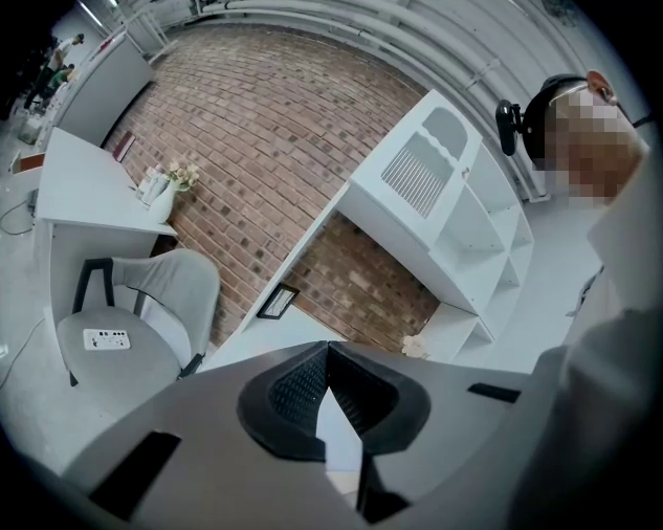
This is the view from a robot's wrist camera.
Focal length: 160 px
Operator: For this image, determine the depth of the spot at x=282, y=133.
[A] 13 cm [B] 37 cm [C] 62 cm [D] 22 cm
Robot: [C] 62 cm
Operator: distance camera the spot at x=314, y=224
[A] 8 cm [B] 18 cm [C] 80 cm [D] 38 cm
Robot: [D] 38 cm
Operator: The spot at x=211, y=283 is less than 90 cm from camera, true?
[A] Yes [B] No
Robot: [A] Yes
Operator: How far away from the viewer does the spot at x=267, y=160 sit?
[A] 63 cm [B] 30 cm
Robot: [A] 63 cm
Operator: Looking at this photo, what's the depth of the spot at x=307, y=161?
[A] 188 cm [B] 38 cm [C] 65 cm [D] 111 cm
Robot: [C] 65 cm
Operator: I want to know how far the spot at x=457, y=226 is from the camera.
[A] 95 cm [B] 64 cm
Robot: [B] 64 cm
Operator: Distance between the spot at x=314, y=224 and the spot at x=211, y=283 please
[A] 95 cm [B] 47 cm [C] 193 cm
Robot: [B] 47 cm
